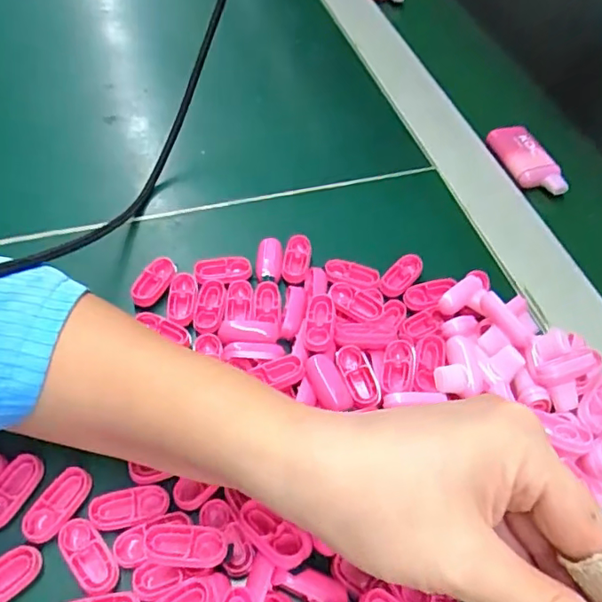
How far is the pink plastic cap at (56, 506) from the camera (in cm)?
24.4
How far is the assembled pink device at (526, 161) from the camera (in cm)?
42.0
